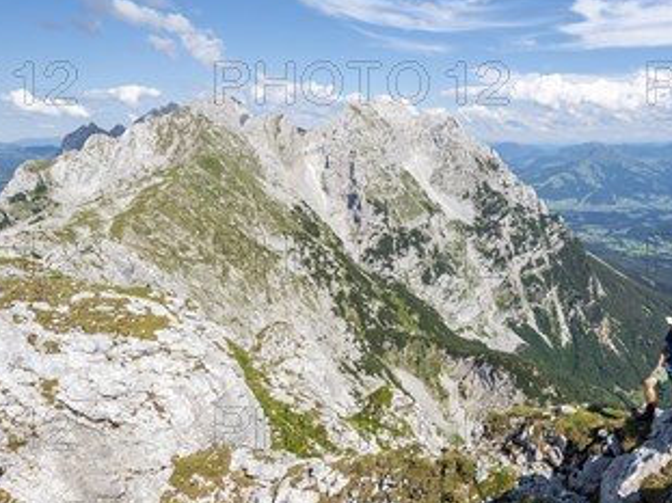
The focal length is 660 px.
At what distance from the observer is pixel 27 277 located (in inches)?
2622

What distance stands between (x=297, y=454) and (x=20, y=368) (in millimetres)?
24583

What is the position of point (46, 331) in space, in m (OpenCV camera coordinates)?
(-23.20, 6.66, 57.83)

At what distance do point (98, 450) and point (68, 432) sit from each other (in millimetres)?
2615

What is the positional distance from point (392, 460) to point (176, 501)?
2263cm

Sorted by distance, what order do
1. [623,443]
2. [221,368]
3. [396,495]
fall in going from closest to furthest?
[623,443]
[396,495]
[221,368]

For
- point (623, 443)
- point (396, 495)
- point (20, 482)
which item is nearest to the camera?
point (623, 443)

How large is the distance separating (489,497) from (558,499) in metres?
5.28

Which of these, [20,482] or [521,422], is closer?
[521,422]

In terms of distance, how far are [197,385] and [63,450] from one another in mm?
11077

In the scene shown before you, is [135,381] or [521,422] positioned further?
[135,381]

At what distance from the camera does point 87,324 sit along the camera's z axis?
59.1 m

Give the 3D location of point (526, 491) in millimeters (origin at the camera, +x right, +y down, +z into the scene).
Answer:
(9724, 12263, 32514)

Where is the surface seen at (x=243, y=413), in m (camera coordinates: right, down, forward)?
(-8.25, 15.02, 62.45)

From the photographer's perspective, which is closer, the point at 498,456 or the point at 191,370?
the point at 498,456

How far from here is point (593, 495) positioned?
2984 centimetres

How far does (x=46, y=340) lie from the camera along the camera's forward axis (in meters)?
57.1

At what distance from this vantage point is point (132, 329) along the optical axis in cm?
6018

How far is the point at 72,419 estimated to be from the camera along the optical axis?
179 feet

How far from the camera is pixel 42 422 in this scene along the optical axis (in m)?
53.8

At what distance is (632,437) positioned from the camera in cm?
3136

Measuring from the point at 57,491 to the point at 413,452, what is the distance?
28970 millimetres

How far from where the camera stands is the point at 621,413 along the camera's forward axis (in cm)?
3811
